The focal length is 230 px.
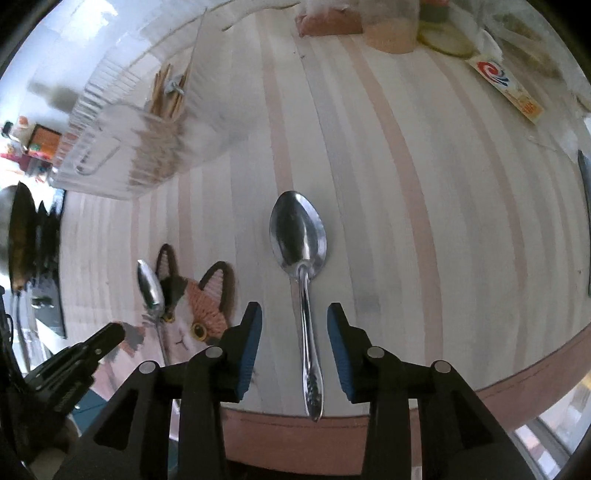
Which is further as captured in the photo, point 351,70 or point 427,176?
point 351,70

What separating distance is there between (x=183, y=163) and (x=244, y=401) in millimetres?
231

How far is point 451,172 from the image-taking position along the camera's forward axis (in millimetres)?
140

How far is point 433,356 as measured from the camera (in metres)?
0.13

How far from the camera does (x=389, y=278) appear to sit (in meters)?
0.15

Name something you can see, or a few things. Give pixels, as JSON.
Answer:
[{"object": "clear plastic utensil box", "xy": [122, 147]}, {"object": "sachet", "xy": [506, 85]}]

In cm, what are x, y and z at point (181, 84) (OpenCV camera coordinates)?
(-14.5, -21.3, 20.4)

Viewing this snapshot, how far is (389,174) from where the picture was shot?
15.4 centimetres

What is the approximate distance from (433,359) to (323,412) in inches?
3.74

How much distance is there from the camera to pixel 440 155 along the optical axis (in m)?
0.14

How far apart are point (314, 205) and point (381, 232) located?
0.05 m

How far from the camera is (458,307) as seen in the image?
133 mm

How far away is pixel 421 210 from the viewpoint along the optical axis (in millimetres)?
146

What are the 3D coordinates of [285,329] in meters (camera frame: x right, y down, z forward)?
(-0.008, 0.060, 0.166)

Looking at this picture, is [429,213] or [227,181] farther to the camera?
[227,181]

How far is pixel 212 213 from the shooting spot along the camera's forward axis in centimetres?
19.3

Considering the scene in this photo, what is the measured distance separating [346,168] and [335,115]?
0.05 m
